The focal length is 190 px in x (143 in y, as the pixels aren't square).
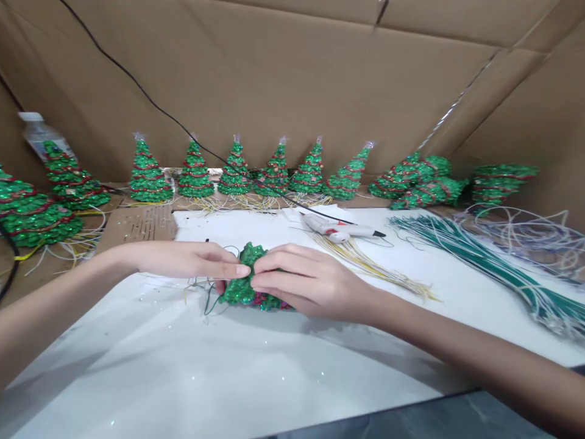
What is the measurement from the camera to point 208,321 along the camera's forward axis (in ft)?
0.711

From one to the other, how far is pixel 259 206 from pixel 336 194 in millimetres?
234

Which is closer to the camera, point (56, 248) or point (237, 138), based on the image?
point (56, 248)

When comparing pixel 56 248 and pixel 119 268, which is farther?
pixel 56 248

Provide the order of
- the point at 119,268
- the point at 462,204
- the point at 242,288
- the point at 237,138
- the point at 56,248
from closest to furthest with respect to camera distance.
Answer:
1. the point at 119,268
2. the point at 242,288
3. the point at 56,248
4. the point at 237,138
5. the point at 462,204

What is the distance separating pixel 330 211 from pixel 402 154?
412 mm

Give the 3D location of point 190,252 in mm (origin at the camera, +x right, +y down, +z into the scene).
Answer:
(-95, 42, 164)

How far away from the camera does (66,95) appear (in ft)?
0.945

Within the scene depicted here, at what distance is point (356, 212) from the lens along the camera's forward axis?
22.06 inches

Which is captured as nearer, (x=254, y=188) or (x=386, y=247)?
(x=386, y=247)

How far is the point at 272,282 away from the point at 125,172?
0.574 metres

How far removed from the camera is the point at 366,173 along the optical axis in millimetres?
722

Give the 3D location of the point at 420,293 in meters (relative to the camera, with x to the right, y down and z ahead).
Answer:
(0.179, 0.144, 0.343)

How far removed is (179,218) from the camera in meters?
0.377

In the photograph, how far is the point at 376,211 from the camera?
22.94 inches

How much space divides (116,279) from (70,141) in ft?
1.721

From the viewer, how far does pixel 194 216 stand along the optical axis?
39.5 centimetres

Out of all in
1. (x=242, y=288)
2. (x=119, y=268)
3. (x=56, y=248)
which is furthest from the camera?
(x=56, y=248)

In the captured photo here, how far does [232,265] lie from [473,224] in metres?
0.633

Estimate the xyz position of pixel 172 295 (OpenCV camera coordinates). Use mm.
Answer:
(-162, 139, 232)

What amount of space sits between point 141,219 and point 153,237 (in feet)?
0.243

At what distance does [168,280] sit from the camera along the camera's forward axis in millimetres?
246

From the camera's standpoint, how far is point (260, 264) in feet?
0.586
